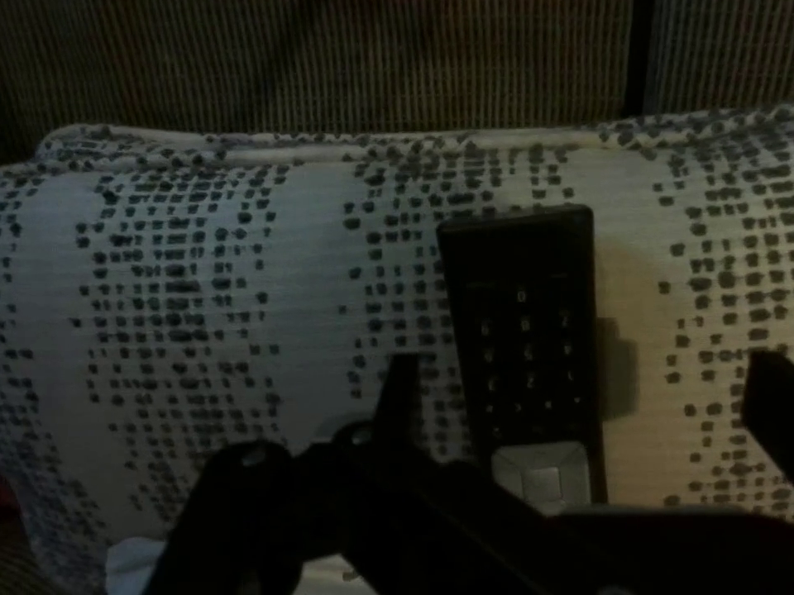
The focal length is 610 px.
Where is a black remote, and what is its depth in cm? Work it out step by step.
Pixel: (523, 355)
Edge pixels: (462, 370), (595, 353)
Apparent span = √((595 − 462)² + (370 − 353)²) = 134 px
Real span ≈ 4.3 cm
Distance from the camera = focal length × real span ÷ apparent span = 610 × 4.3 ÷ 134 = 19.6 cm
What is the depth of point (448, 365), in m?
0.23
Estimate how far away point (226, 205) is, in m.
0.25
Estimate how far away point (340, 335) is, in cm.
23.5
